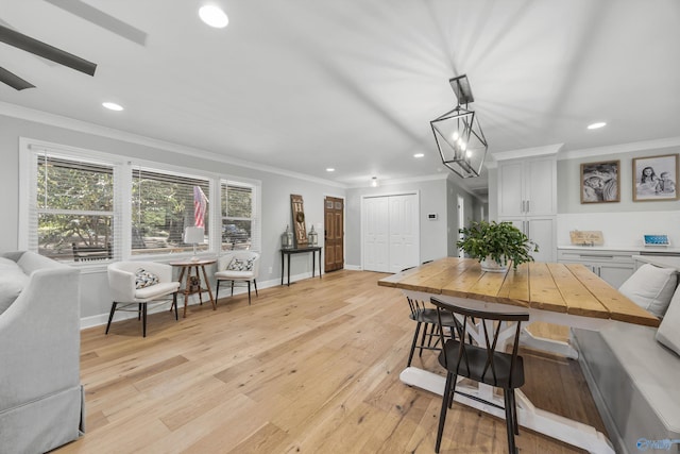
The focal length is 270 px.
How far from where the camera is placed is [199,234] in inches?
151

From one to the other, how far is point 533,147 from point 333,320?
3.99 meters

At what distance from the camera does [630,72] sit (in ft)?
6.98

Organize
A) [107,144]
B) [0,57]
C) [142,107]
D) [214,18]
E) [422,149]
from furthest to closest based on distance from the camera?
[422,149] → [107,144] → [142,107] → [0,57] → [214,18]

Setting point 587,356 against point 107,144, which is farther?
point 107,144

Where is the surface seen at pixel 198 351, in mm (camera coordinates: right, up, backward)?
(-1356, -1188, -2576)

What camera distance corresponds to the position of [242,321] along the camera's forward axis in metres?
3.37

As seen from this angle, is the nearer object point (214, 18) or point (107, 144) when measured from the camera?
point (214, 18)

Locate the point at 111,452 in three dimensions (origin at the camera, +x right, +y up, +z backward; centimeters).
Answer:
(-121, -119, -142)

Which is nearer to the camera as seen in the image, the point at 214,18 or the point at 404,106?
the point at 214,18

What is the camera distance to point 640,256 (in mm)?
3143

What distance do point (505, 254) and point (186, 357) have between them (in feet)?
9.33

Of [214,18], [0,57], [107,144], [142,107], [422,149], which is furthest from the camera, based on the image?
[422,149]

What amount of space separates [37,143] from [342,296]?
13.8 ft

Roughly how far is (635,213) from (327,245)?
18.4 ft

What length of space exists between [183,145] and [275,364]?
337 cm

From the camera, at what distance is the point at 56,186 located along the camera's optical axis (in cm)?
302

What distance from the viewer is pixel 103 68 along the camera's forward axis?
2.07m

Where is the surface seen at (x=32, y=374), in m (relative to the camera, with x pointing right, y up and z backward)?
(-1.60, -0.77, -1.40)

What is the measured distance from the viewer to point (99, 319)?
10.7 ft

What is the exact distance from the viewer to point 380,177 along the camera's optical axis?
6.50 m

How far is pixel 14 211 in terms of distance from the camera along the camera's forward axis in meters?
2.74

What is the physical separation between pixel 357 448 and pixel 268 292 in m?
3.65
